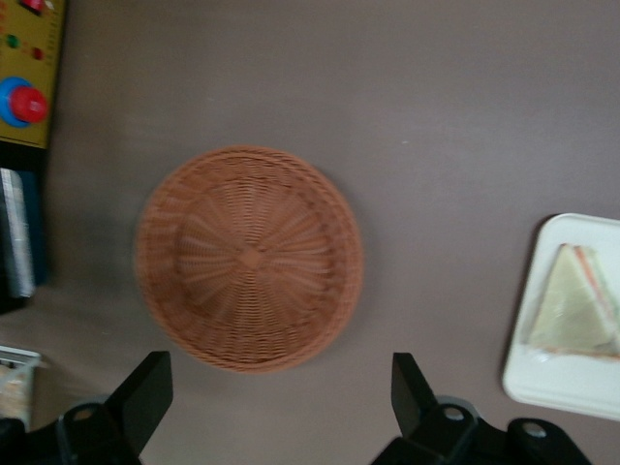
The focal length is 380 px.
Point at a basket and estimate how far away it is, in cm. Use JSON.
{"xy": [251, 259], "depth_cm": 51.6}
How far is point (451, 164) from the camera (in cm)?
49.4
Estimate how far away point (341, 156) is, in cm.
50.2
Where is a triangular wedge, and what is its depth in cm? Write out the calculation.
Pixel: (573, 304)
Edge pixels: (572, 354), (582, 246)
Size in the image = √((582 - 572)² + (354 - 246)²) = 108 px
Real size ≈ 14.7 cm
Depth = focal length × real size / size in the image = 380 × 14.7 / 108 = 51.7 cm
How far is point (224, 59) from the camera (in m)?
0.499
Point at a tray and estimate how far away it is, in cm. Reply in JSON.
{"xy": [552, 383], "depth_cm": 51.6}
